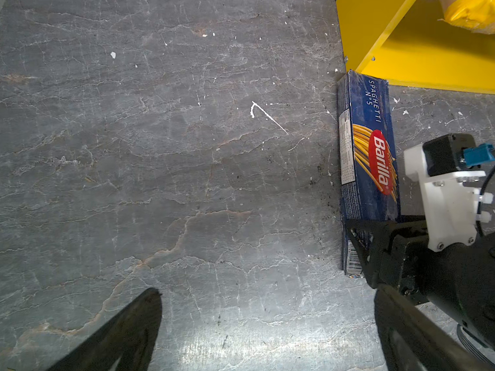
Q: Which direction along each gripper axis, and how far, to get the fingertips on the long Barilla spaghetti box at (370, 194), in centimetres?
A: 13.0 cm to the right, 5.2 cm down, 17.4 cm forward.
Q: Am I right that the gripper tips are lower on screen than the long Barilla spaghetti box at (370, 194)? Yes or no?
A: Yes.
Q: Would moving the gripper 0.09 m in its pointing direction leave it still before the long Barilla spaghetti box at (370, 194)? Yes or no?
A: Yes.
